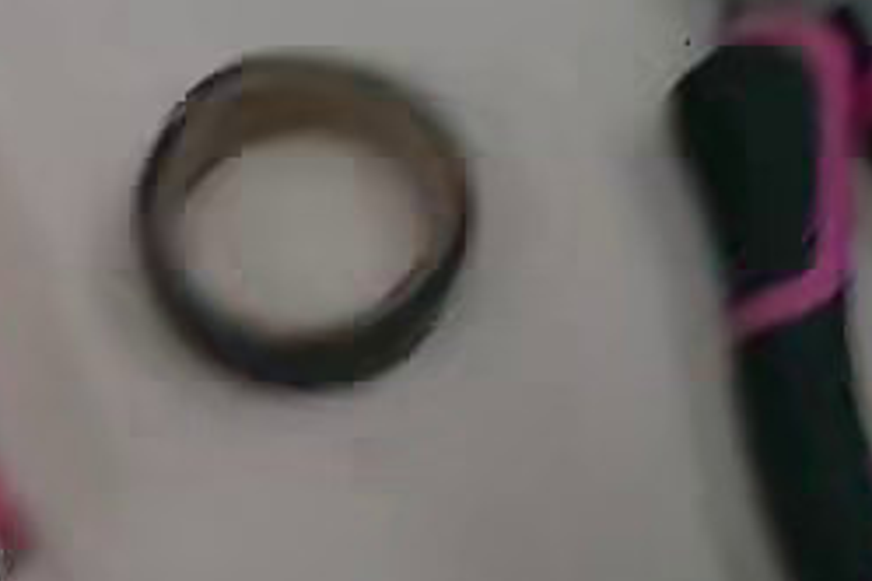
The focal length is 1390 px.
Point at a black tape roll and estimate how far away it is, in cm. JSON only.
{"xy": [271, 96], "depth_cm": 17.5}
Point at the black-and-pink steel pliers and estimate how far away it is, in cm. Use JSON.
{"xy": [831, 61], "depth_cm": 17.3}
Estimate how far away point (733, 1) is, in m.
0.182
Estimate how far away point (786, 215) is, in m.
0.167
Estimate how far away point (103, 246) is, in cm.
17.1
